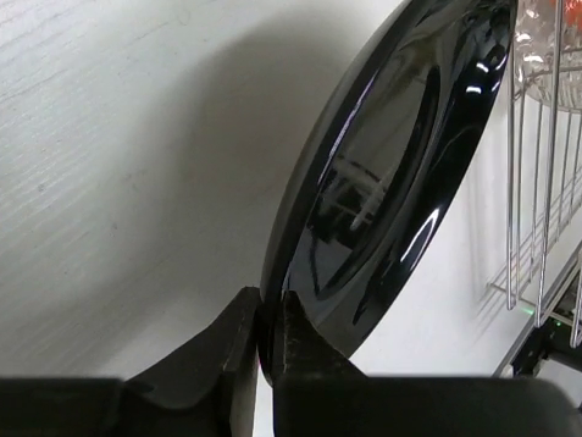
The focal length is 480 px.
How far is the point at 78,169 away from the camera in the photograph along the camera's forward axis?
14.8cm

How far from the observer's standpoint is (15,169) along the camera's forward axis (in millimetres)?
135

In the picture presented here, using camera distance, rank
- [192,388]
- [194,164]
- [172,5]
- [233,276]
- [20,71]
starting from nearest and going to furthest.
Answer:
[192,388] → [20,71] → [172,5] → [194,164] → [233,276]

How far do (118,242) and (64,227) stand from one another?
0.020 m

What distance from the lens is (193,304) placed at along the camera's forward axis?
0.635 ft

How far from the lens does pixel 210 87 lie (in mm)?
174

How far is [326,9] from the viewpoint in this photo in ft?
0.674

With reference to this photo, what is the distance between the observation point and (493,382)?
0.033 m

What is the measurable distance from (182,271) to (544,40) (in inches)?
9.51

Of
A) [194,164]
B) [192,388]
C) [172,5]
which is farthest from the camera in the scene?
[194,164]

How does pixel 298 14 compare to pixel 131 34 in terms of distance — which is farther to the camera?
pixel 298 14

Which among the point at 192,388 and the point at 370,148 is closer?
the point at 192,388

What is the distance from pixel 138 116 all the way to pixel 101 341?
80 millimetres

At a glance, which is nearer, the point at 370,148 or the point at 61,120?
the point at 61,120

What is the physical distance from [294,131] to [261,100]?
0.076ft

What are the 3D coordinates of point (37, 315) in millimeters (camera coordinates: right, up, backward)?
(-81, -31, -149)

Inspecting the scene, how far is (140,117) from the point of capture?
0.158m

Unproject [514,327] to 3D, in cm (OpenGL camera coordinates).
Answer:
(25.1, -12.3, -53.2)

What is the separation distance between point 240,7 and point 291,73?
3.5cm

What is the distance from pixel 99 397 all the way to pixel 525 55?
313 millimetres

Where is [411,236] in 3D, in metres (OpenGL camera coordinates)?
(0.057, -0.008, -0.225)

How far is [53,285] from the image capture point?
0.150 meters

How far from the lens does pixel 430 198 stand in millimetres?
223
